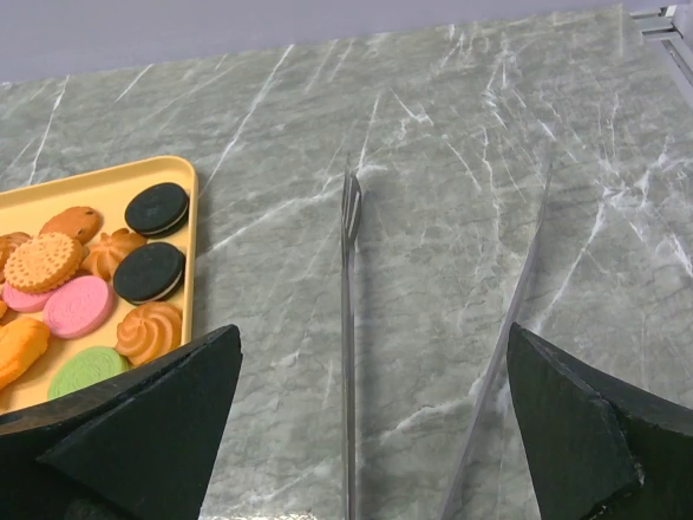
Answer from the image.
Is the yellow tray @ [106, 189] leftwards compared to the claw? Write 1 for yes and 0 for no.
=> 1
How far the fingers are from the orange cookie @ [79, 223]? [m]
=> 0.297
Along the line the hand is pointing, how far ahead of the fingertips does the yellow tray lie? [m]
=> 0.210
